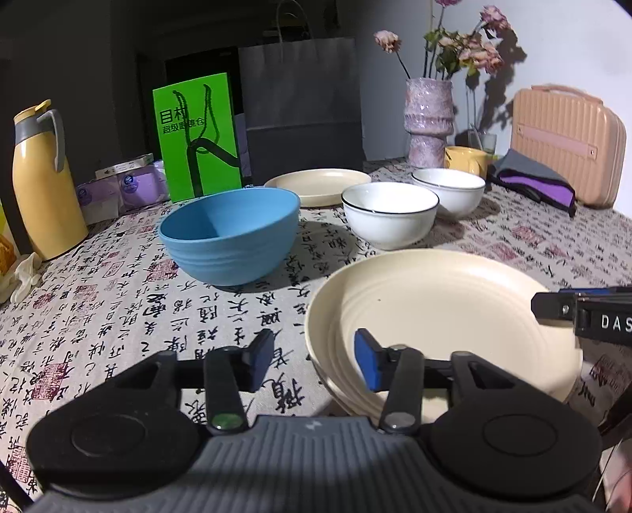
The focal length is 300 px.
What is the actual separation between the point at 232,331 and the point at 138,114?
12.015ft

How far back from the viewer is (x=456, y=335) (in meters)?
0.199

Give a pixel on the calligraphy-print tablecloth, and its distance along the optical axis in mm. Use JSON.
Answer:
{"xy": [119, 316], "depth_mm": 265}

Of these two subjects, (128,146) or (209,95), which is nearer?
(209,95)

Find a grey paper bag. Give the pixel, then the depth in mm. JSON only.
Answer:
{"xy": [302, 107], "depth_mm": 589}

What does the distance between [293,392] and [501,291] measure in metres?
0.192

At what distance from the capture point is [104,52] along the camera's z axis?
1.711 metres

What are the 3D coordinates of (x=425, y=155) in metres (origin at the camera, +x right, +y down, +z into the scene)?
(0.295, -0.284, 0.711)

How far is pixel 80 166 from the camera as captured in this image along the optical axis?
2.120m

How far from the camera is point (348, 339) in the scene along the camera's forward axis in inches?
8.06

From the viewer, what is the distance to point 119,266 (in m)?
0.370

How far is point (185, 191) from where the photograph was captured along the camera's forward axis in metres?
0.631

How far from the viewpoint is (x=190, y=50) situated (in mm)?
3447

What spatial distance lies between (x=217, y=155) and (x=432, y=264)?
54.0 centimetres

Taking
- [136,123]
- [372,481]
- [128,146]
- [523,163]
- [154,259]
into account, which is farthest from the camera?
[136,123]

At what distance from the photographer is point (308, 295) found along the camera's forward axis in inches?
11.05

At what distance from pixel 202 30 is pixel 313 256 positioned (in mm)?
4946

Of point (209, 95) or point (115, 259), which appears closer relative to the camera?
point (115, 259)

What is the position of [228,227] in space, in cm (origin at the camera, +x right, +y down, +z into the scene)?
(-11.1, -4.5, 36.9)
